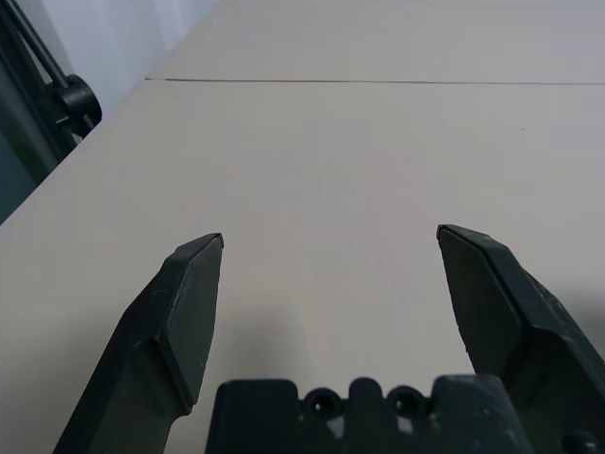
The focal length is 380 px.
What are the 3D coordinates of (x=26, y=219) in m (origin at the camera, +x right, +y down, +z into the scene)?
(-0.211, -0.006, 0.289)

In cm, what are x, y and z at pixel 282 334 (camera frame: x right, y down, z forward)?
(-1.1, 6.1, 21.5)

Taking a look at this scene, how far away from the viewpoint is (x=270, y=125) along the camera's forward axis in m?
0.393

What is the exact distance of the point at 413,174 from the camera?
1.075ft

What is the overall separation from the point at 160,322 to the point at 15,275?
0.759ft

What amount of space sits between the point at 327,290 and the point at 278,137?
0.626 ft

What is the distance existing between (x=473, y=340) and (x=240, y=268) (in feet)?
0.576

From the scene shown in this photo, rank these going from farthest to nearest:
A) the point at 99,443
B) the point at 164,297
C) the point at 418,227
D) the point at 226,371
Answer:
1. the point at 418,227
2. the point at 226,371
3. the point at 164,297
4. the point at 99,443

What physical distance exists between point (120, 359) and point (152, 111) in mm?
401

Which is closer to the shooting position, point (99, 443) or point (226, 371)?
point (99, 443)

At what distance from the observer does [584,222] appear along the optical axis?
280 millimetres

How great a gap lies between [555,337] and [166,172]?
1.042 ft

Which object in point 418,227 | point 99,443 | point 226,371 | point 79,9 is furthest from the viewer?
point 79,9

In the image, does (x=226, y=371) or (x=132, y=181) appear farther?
(x=132, y=181)

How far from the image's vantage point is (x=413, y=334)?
0.702ft

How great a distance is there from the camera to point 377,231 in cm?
27.7

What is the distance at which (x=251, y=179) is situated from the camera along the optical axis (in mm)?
325

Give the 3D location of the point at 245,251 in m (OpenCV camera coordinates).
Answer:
(-0.039, 0.017, 0.263)

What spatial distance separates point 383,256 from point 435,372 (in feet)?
0.276

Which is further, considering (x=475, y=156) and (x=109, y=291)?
(x=475, y=156)

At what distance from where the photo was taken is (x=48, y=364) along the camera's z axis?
0.664 ft

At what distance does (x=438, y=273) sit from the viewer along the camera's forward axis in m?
0.246

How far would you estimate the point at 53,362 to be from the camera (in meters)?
0.203
